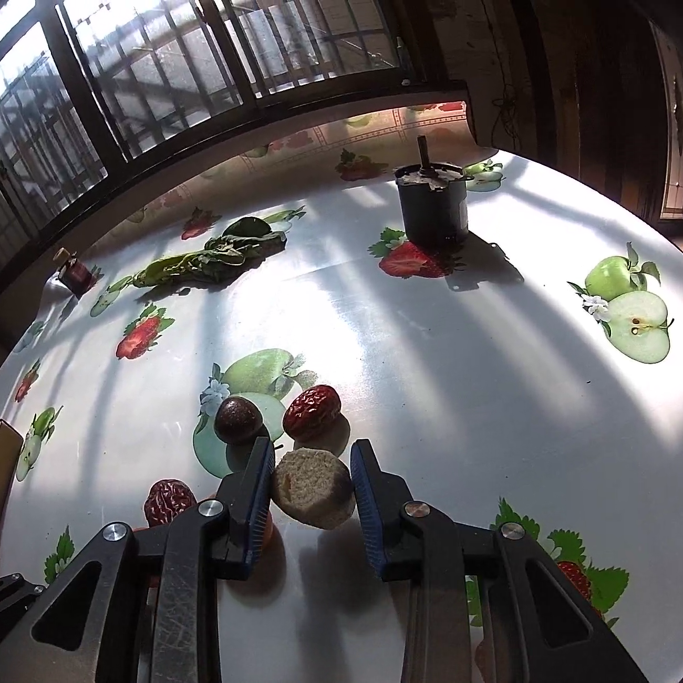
Quick check: how far is the black pot at column 435, row 217 from the red date at column 315, row 409?
[A] 293 millimetres
[B] 179 millimetres
-> B
Who's closer to the camera, the black pot or the red date at column 315, row 409?
[A] the black pot
[B] the red date
-> B
Planning a pinch grasp on the red date at column 315, row 409: how wide is it?
[A] 44 millimetres
[B] 20 millimetres
-> B
Along its longest axis, how long is the red date at column 315, row 409?
[A] 31 millimetres
[B] 20 millimetres
-> A
